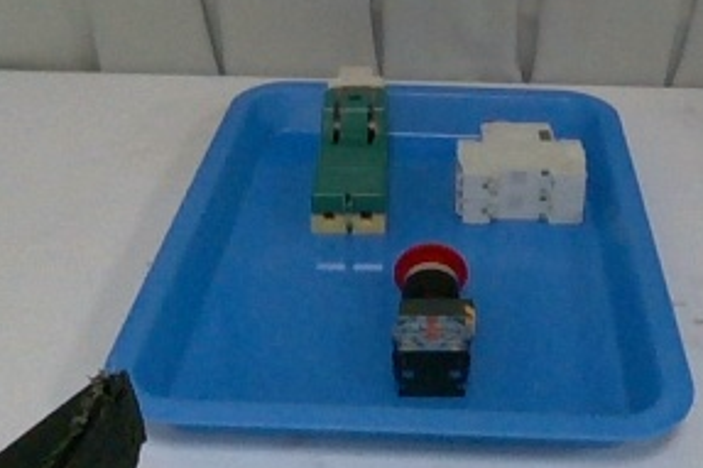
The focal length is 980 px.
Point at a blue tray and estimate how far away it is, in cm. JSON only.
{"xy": [216, 307], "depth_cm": 53.5}
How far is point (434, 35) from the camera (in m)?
0.750
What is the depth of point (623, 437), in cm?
42.9
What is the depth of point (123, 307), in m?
0.533
